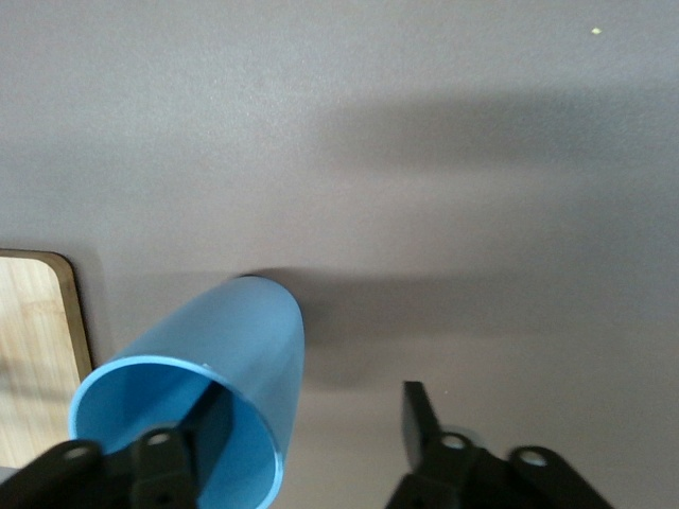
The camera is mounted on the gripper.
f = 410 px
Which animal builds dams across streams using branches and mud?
The beaver
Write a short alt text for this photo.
A black gripper with one finger inside a light-blue cup, beside a pale wooden board.
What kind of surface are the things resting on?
A plain, smooth gray surface
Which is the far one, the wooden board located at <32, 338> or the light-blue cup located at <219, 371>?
The wooden board.
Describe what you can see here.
A blue cup is tilted toward the camera with one black gripper finger inside its opening, while the corner of a wooden board shows at the left and soft shadows fall across the gray background.
